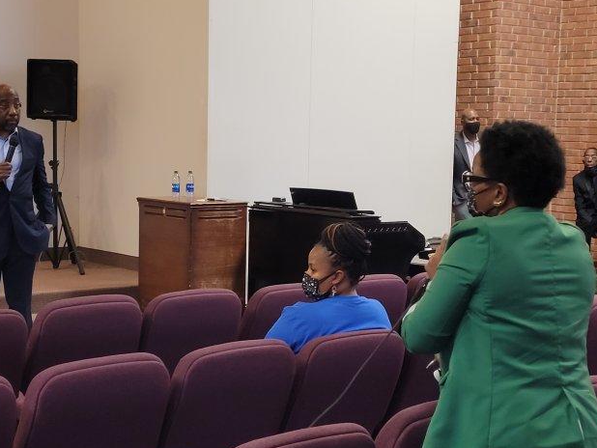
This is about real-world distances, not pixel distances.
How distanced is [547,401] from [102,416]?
1.11 m

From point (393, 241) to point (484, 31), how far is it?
4754mm

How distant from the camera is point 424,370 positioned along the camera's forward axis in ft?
10.4

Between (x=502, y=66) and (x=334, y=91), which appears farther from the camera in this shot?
(x=502, y=66)

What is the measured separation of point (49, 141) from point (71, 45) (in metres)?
0.88

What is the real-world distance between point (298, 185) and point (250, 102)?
2.58 ft

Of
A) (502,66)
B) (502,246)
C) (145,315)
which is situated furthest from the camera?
(502,66)

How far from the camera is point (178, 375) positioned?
2.47 metres

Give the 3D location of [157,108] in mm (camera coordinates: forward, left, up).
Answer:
(7532, 1128, 926)

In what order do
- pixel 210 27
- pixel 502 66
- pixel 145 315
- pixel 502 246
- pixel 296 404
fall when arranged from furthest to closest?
1. pixel 502 66
2. pixel 210 27
3. pixel 145 315
4. pixel 296 404
5. pixel 502 246

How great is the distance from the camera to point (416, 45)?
809 centimetres

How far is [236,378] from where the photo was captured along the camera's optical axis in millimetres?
2529

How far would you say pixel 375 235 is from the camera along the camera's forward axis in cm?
589

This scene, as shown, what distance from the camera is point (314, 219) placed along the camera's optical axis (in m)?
6.12

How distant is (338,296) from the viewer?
3097mm

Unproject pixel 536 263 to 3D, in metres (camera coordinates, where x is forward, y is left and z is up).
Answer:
(1.81, -0.46, -0.08)

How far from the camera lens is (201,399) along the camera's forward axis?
2.49m

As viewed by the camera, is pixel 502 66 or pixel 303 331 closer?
pixel 303 331

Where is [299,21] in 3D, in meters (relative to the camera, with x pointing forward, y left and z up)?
(7.44, -0.01, 1.60)

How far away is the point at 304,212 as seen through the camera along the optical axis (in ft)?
20.3

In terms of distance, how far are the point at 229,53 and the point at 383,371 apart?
461 centimetres

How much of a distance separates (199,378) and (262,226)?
13.6 feet

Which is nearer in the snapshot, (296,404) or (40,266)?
(296,404)
